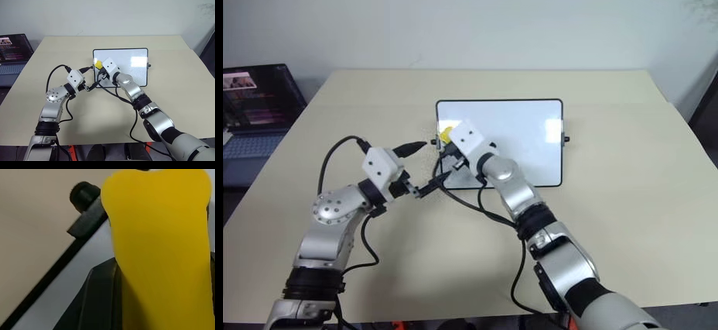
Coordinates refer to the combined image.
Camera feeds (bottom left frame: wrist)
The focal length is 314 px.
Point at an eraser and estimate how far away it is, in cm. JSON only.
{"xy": [162, 274], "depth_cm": 9.1}
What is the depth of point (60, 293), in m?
0.12
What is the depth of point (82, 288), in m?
0.08
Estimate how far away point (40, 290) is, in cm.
11.7
